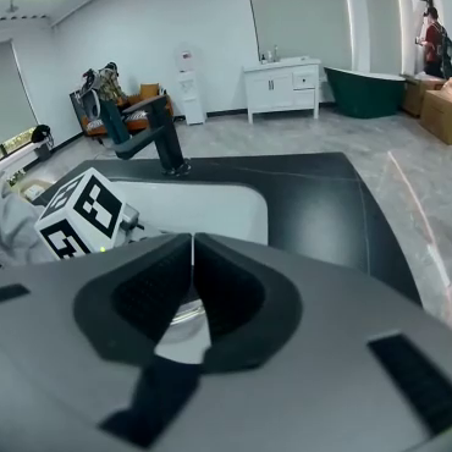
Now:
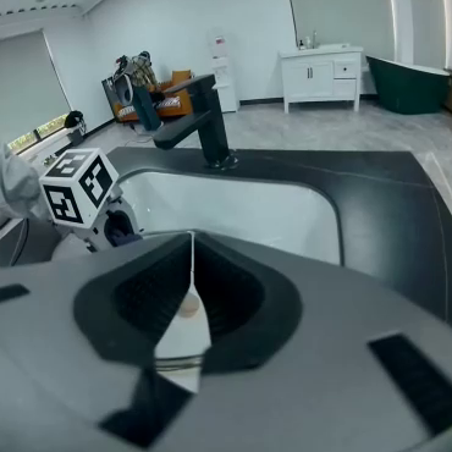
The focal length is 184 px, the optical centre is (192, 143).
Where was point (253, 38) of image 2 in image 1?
[218, 53]
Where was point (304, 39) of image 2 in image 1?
[266, 54]
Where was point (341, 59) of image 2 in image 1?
[300, 71]
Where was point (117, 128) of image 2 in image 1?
[86, 142]
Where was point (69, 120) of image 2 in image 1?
[35, 134]
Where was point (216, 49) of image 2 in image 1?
[183, 63]
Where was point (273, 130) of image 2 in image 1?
[238, 139]
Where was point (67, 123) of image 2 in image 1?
[34, 138]
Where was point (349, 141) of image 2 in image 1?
[309, 146]
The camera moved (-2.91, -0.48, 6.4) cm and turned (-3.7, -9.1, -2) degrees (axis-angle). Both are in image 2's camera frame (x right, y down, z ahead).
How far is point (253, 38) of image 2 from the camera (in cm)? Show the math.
In image 1: (218, 53)
Lens distortion: too large to triangulate
Estimated depth ≈ 244.4 cm
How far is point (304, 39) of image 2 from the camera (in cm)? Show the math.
In image 1: (266, 54)
Lens distortion: too large to triangulate
Estimated depth ≈ 211.8 cm
